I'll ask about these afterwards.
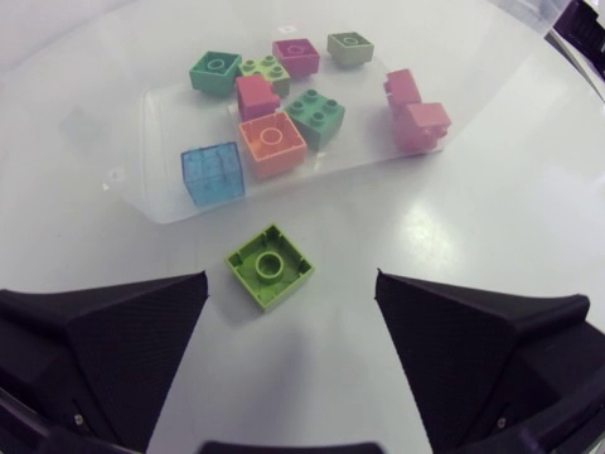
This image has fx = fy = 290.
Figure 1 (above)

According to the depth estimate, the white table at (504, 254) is 7 inches from the camera.
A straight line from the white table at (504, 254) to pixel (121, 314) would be 9 inches long.
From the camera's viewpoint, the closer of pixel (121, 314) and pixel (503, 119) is pixel (121, 314).
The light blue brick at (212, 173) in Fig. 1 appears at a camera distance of 6 inches.
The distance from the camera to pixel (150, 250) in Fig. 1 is 6 inches.
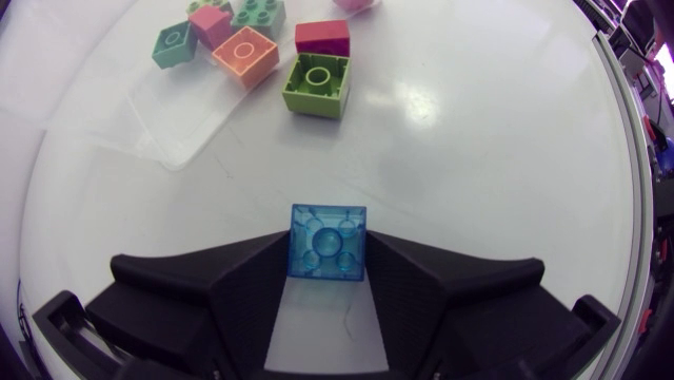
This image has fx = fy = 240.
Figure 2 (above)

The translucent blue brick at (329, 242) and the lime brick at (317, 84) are 3 inches apart.
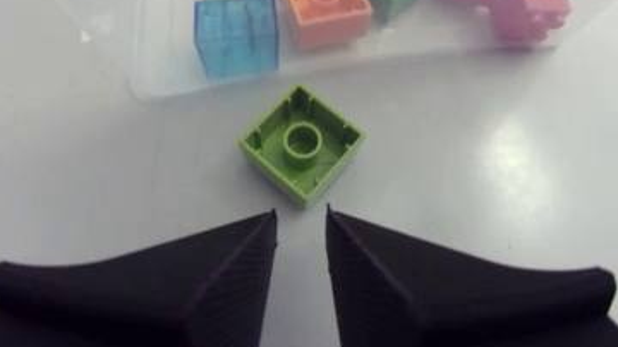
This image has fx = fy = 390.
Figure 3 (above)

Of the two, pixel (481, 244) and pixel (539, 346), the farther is pixel (481, 244).
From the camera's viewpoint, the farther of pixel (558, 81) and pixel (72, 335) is pixel (558, 81).
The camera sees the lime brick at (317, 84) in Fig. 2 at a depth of 5 inches.
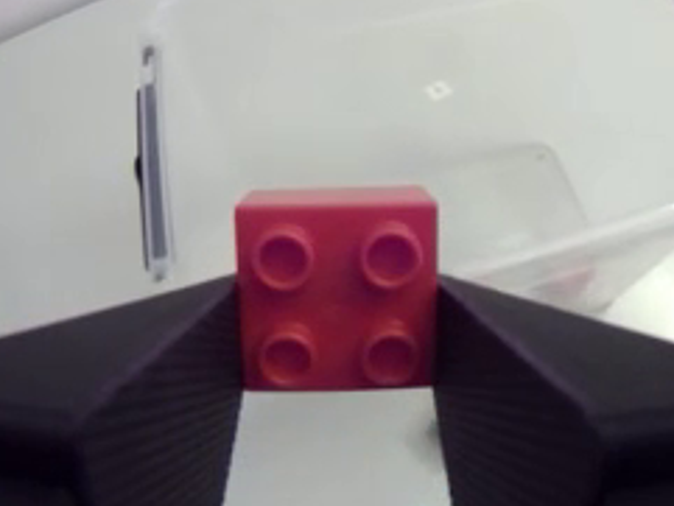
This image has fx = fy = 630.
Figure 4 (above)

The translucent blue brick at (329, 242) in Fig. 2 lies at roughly 4 inches from the camera.
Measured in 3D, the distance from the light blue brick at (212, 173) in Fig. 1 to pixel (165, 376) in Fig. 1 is 4 inches.
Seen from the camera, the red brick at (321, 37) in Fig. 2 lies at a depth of 5 inches.
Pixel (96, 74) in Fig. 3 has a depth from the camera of 6 inches.
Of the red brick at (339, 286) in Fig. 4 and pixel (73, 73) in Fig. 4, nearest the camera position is the red brick at (339, 286) in Fig. 4.
